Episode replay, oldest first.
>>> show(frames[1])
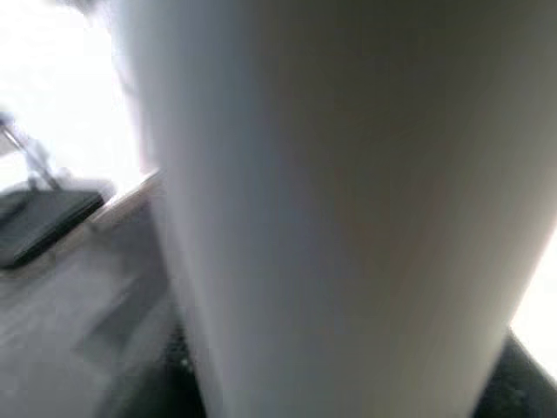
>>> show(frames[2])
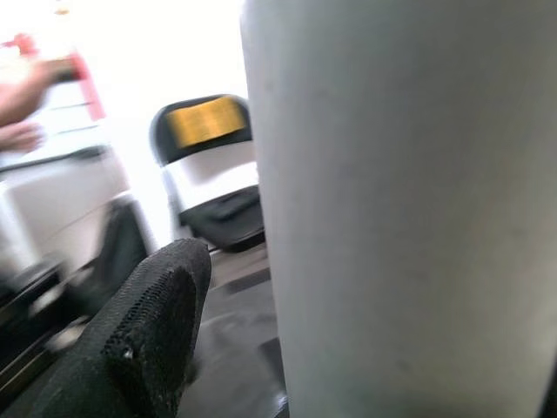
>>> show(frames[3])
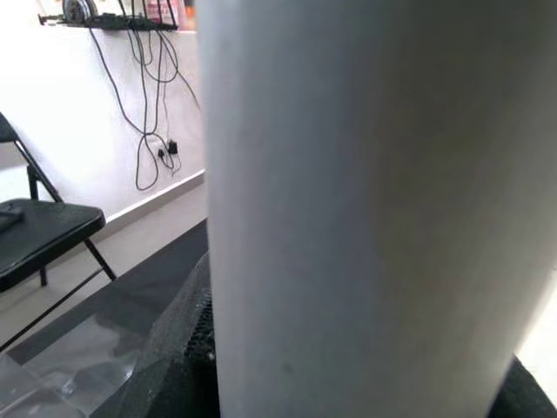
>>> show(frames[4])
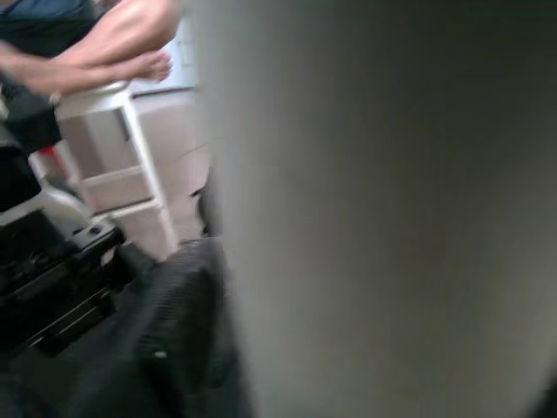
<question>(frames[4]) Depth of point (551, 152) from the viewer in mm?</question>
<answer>40 millimetres</answer>
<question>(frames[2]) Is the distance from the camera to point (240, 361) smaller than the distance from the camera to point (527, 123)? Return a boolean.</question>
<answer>false</answer>
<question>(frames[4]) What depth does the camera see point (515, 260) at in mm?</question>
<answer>42 millimetres</answer>
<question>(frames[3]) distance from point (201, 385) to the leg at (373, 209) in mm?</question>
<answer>43 millimetres</answer>
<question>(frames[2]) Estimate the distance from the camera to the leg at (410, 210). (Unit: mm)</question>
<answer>44 millimetres</answer>
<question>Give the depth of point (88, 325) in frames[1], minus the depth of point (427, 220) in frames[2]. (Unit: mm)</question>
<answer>112 millimetres</answer>
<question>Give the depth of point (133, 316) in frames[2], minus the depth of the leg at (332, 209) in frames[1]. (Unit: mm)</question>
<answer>21 millimetres</answer>
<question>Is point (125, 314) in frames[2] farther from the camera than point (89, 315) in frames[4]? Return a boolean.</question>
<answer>false</answer>
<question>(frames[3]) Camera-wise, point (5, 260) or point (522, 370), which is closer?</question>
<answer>point (522, 370)</answer>
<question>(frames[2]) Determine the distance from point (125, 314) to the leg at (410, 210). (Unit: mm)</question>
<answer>52 millimetres</answer>
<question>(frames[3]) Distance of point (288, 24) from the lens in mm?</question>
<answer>39 millimetres</answer>
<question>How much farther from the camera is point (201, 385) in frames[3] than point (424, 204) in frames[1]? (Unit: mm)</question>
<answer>20 millimetres</answer>
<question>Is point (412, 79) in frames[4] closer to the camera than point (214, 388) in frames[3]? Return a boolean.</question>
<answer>true</answer>
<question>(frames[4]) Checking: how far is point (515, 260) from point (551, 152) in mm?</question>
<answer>13 millimetres</answer>
